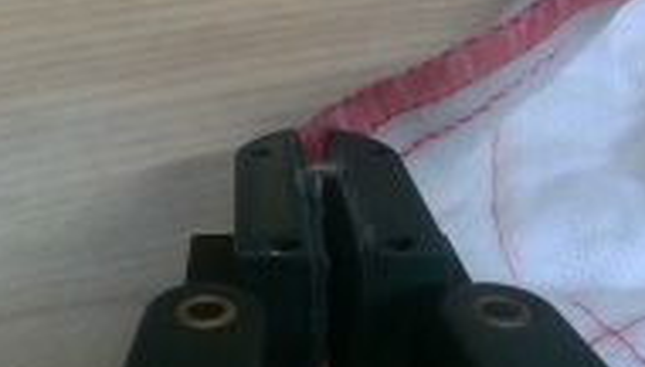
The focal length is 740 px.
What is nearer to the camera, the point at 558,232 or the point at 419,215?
the point at 419,215

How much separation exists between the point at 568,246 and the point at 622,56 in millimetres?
40

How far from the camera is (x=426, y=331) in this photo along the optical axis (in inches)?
2.99

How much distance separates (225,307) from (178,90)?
0.058 metres

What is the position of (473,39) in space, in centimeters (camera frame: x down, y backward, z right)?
(-2.4, -12.7, 2.5)

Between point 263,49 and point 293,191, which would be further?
point 263,49

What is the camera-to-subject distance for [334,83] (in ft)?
0.421

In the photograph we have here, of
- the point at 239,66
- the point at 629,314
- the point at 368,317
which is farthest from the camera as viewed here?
the point at 239,66

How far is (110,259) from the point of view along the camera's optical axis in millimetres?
108

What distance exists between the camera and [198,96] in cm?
12.2

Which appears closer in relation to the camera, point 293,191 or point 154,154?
point 293,191

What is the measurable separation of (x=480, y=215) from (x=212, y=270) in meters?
0.039

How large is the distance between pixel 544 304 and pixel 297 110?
6.1 centimetres

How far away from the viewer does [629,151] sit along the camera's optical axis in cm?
11.6

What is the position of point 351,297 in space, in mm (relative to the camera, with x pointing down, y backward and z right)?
(12, -81, 3)

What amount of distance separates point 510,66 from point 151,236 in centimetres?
6.2

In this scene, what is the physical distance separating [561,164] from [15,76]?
0.283ft

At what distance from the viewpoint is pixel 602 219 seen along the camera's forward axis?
0.351ft

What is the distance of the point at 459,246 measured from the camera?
0.101 metres

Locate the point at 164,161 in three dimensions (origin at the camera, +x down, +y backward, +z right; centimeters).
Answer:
(-0.4, -11.6, -2.5)

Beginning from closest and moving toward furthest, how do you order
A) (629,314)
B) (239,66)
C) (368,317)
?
(368,317) < (629,314) < (239,66)

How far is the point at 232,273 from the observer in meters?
0.079

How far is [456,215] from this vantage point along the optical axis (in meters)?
0.103
